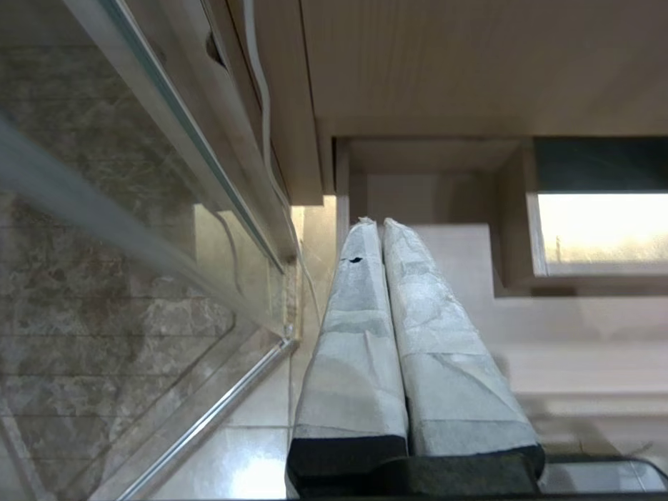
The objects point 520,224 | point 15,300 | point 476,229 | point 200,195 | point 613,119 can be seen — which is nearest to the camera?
point 200,195

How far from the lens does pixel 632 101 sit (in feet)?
1.753

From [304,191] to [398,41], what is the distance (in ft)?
1.193

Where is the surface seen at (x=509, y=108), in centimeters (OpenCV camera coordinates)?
(20.3, -16.5, 54.3)

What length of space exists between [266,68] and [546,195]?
1.844ft

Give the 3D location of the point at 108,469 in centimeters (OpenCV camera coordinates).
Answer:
(-42.4, 40.8, 85.1)

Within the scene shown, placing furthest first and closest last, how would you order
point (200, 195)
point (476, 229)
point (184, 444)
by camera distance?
point (184, 444) → point (476, 229) → point (200, 195)

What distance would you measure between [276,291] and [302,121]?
1.260 feet

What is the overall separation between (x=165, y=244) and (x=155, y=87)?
0.110 m

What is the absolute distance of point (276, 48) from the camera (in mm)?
440

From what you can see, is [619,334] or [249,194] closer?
[249,194]

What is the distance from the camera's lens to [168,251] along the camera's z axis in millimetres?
342

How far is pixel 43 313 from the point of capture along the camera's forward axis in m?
0.928

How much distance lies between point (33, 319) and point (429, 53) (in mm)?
905

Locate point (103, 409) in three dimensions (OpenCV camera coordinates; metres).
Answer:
(-0.445, 0.306, 0.876)

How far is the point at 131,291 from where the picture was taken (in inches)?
37.23

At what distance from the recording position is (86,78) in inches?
9.74

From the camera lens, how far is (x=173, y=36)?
34.6 cm

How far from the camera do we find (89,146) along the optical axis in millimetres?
251

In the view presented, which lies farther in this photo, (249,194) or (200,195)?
(249,194)

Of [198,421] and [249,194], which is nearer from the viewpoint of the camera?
[249,194]

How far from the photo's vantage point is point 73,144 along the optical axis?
0.237 m

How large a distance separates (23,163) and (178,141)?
173mm
